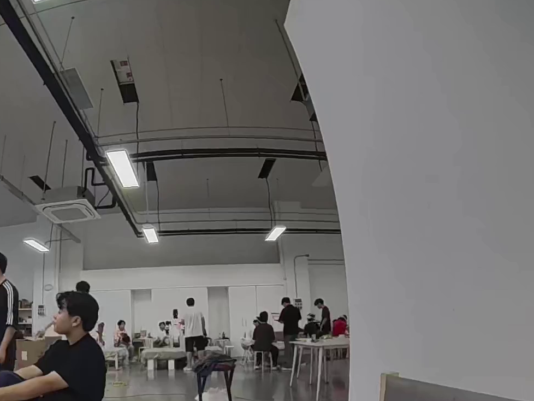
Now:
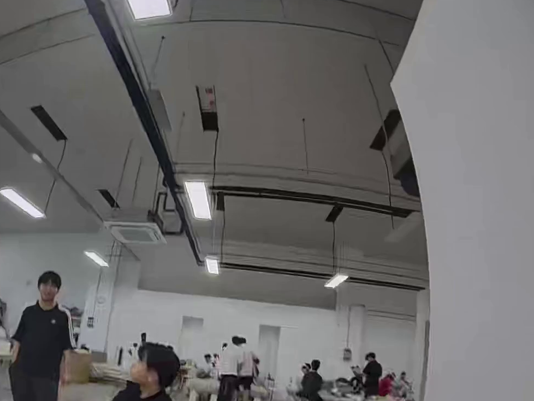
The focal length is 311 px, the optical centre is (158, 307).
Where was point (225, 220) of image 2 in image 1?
[158, 190]
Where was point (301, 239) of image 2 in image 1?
[236, 198]
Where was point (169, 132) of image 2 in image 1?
[89, 108]
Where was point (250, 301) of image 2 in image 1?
[193, 265]
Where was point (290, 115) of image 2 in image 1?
[207, 77]
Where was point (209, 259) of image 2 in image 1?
[147, 229]
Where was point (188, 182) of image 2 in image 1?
[111, 153]
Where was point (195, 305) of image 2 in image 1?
[141, 277]
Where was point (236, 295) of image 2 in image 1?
[180, 262]
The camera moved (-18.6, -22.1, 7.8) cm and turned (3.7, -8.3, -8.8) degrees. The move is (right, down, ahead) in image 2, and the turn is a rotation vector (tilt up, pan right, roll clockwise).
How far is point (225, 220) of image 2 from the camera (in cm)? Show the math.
Same point in image 1: (158, 190)
Lens distortion: too large to triangulate
Depth by eye ~ 879.3 cm
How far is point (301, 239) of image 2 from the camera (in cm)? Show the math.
Same point in image 1: (236, 198)
Lens distortion: too large to triangulate
Depth by eye ~ 887.2 cm
